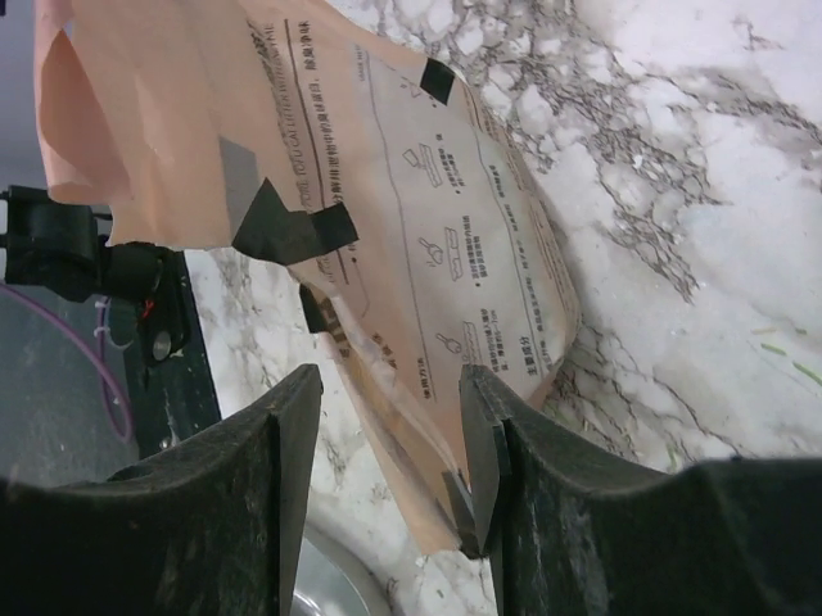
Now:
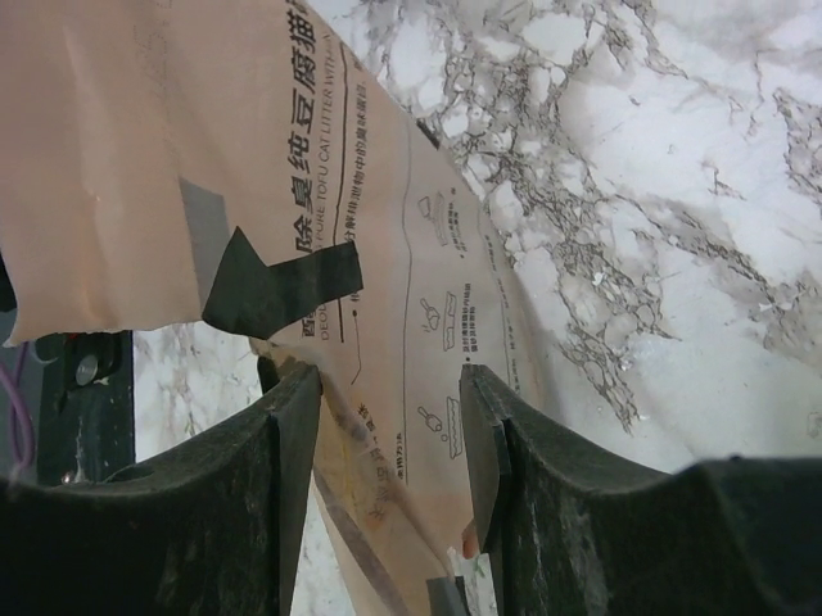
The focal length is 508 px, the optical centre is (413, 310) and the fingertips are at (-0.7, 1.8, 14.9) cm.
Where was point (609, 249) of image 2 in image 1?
[646, 130]
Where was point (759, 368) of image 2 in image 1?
[818, 215]
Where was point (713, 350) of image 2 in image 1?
[767, 208]
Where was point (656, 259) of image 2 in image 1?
[697, 130]
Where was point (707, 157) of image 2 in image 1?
[738, 14]
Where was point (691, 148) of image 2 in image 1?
[720, 9]
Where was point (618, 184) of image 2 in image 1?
[646, 63]
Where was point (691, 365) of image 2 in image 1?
[746, 226]
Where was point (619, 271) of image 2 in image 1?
[659, 149]
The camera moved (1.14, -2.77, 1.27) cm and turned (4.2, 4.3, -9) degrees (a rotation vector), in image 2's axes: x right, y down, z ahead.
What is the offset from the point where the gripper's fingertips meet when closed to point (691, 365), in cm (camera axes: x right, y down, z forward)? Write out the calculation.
Same point in image 1: (746, 226)
Lens distortion: small
With the camera's turn undone = (746, 226) rotated by (-4.2, -4.3, 9) degrees = (698, 314)
Parallax in y = 314 - 365 = -51 px
Pixels from centre = 314 - 310 = 4 px
Depth = (focal length · move down - pixels from centre · move ahead) / parallax = (508 · (-2.77) - 4 · 1.27) / (-51) = (-1407.16 - 5.08) / (-51) = -1412.24 / (-51) = 27.7 cm
Right of the camera ≈ 15.3 cm
Down from the camera ≈ 3.0 cm
Offset = (right, down, depth) - fingertips = (15.3, 3.0, 27.7) - (-0.7, 1.8, 14.9) = (16.0, 1.2, 12.8) cm
Would closing now pinch that exact spot? no
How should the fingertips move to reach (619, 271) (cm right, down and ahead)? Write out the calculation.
Same point in image 1: (659, 149)
Lens distortion: small
With the camera's turn undone = (659, 149) rotated by (-4.2, -4.3, 9) degrees = (628, 229)
Parallax in y = 229 - 271 = -42 px
Pixels from centre = 229 - 310 = -81 px
Depth = (focal length · move down - pixels from centre · move ahead) / parallax = (508 · (-2.77) - (-81) · 1.27) / (-42) = (-1407.16 - (-102.87)) / (-42) = -1304.29 / (-42) = 31.1 cm
Right of the camera = (x - centre x) · depth / focal length = (619 - 413) · 31.1 / 508 = 12.6 cm
Down from the camera = (y - centre y) · depth / focal length = (271 - 310) · 31.1 / 508 = -2.4 cm
Offset = (right, down, depth) - fingertips = (12.6, -2.4, 31.1) - (-0.7, 1.8, 14.9) = (13.3, -4.2, 16.2) cm
Would closing now pinch that exact spot? no
